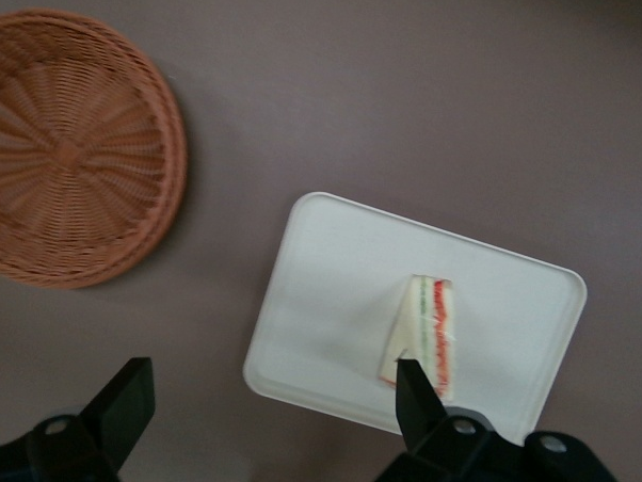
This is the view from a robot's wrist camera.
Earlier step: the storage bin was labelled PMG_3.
- Tell me the sideways distance I'd have to cover to line up with the tray at [327, 291]. Give it in millimetres.
= right by 37
- Advance the TCP 800 mm along its approach direction: would it remain short of the tray at [327, 291]? Yes or no?
= No
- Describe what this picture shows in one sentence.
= A wrapped sandwich wedge lies on a white rectangular tray on a grey-brown surface, with a round woven basket at the upper left and black gripper fingers at the bottom edge.
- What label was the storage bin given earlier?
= PMG_3
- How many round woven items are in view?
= One
